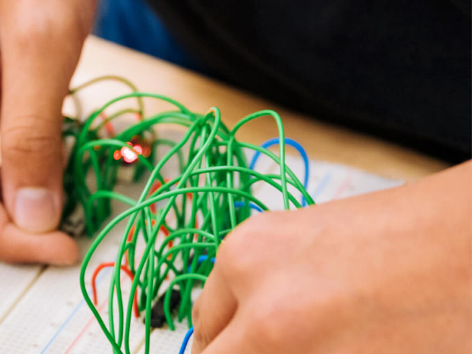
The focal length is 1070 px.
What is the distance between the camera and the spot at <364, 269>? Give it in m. roughly 0.299 metres
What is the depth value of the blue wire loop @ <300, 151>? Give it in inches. roughly 17.0 inches
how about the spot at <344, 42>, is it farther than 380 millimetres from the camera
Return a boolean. true
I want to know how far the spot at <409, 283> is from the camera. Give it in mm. roughly 298 millimetres
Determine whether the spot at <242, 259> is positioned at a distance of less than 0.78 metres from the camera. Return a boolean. true
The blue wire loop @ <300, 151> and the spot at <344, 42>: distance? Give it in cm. roughly 11.3 centimetres
